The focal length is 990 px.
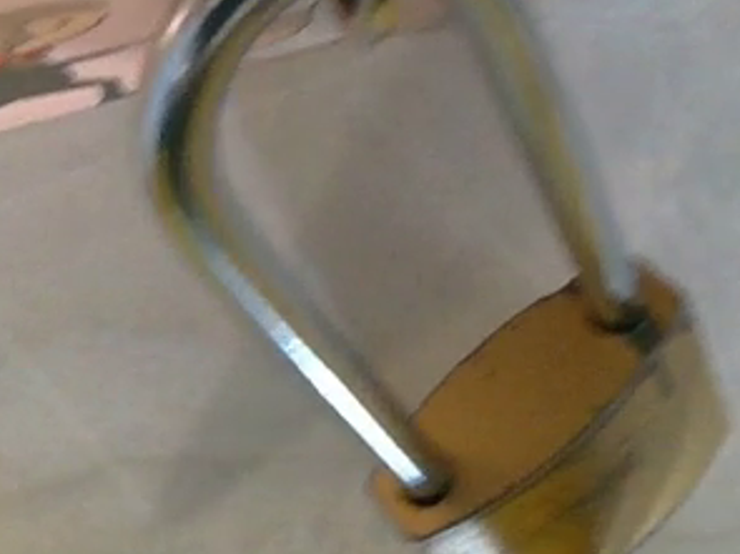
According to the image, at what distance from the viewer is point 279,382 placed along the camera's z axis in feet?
0.336

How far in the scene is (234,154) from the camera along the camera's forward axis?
102 millimetres

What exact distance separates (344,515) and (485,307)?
2.6 cm

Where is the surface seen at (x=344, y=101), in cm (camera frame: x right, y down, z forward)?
(-0.3, -1.9, 10.4)

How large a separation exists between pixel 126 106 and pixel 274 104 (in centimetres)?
1.5

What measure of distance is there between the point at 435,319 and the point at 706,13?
0.045 metres

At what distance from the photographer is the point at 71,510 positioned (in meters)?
0.100

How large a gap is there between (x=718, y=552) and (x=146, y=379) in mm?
63

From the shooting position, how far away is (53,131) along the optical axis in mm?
100

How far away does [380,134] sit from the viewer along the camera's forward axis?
0.104 m

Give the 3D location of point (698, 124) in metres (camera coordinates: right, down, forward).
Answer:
(0.035, -0.017, 0.108)

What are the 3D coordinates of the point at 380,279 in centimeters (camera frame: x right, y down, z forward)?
(0.1, 0.0, 10.4)

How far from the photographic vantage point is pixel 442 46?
10.5 cm

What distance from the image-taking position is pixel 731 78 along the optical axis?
10.9 cm

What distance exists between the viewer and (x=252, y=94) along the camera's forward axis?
103 millimetres

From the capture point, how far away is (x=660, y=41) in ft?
0.354

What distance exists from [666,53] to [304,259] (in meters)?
0.045

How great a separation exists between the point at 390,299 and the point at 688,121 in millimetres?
38
